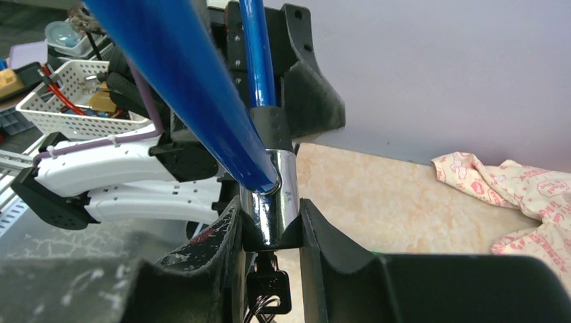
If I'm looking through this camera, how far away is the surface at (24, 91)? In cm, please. about 178.1 cm
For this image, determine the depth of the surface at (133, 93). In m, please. about 0.272 m
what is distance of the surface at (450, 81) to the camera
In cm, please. about 53.9 cm
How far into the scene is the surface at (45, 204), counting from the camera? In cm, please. about 39.0 cm
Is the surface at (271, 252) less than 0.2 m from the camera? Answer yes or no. yes
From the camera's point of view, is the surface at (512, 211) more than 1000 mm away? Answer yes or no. no
